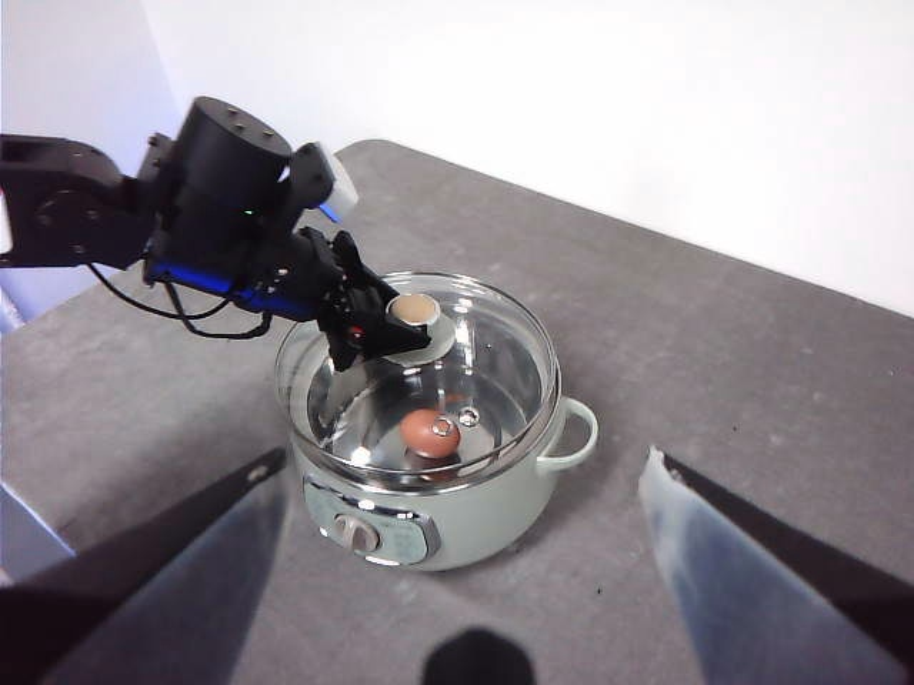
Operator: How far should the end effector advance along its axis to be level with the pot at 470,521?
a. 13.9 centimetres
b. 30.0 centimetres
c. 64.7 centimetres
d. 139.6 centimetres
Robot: b
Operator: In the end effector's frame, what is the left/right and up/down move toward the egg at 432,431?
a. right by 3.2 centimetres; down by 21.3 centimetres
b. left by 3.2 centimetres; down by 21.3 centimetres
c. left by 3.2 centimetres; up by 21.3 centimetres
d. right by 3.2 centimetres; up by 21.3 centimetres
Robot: b
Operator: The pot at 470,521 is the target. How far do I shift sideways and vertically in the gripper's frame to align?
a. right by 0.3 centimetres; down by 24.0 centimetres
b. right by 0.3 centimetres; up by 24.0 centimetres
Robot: a
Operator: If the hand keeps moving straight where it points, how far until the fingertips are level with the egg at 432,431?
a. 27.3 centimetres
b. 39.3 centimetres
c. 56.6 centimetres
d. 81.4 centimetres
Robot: b
